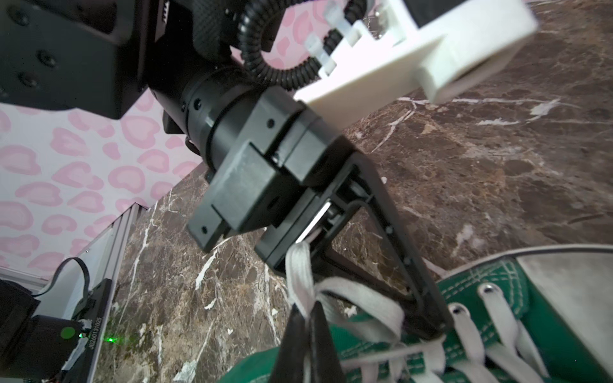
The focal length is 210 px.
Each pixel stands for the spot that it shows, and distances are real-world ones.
Query: Can you measure point (544, 123) to point (176, 154)? Roughly is fine.
Result: 64 cm.
Query: quick q: point (176, 154) under 20 cm from the cam? (yes/no)
Result: No.
Query: Work out which of point (368, 185) and point (200, 331) is closer to the camera.
Result: Point (368, 185).
Query: I need the actual distance from point (442, 56) to point (299, 140), not the on-screen one. Roughly is fine.
Result: 6 cm.
Query: distance from point (200, 331) to point (400, 326)? Roughly is fine.
Result: 22 cm.
Query: Check the photo: how much farther is point (544, 123) than point (400, 326)? Roughly is fine.
Result: 9 cm.
